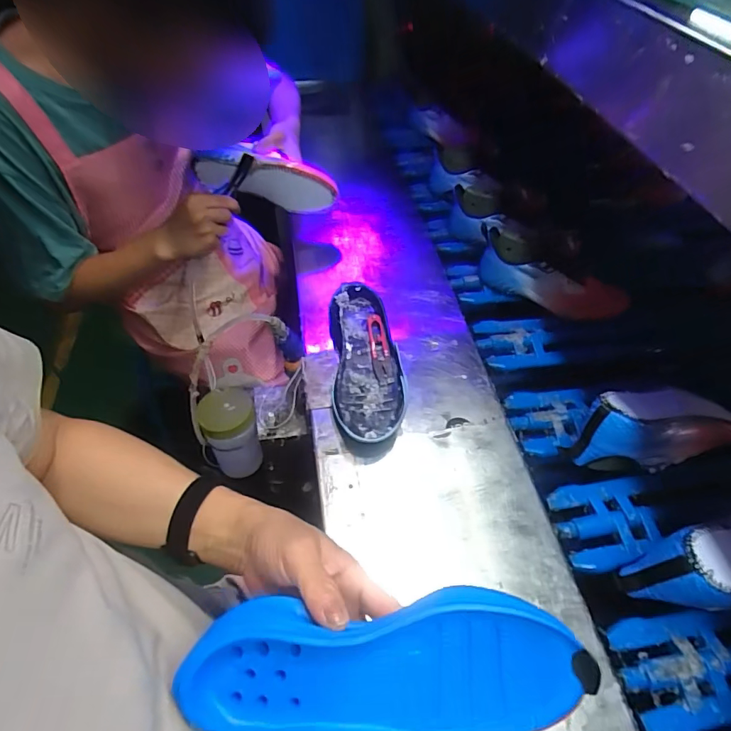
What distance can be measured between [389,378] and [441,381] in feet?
0.24

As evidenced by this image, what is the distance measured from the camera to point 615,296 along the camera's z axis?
721 millimetres

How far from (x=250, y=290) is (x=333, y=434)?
1.517ft

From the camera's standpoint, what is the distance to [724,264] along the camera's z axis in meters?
0.80

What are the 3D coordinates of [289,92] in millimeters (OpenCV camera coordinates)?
(-143, -516, 857)

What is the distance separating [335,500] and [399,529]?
0.07 meters

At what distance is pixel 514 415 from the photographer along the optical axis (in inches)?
23.99

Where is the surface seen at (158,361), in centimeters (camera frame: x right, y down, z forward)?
(-40.9, -0.8, 89.6)

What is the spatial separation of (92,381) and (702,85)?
1017mm

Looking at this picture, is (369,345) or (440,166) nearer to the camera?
(369,345)

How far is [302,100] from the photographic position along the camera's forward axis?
1.28 metres

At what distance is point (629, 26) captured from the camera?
1.210ft

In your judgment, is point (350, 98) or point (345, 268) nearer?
point (345, 268)

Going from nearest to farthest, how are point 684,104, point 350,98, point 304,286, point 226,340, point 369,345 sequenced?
point 684,104
point 369,345
point 304,286
point 226,340
point 350,98

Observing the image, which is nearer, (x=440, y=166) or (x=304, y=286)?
(x=304, y=286)

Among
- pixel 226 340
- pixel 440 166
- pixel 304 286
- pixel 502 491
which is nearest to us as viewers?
pixel 502 491

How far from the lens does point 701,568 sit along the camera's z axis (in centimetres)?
40.1

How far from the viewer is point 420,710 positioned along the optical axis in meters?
0.30

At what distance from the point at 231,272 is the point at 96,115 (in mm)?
333

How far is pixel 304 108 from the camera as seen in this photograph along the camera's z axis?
4.179 feet

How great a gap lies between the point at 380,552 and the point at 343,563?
126 mm

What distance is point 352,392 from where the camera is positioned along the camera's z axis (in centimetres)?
57.4

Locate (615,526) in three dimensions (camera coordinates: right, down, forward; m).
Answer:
(0.286, 0.185, 0.518)
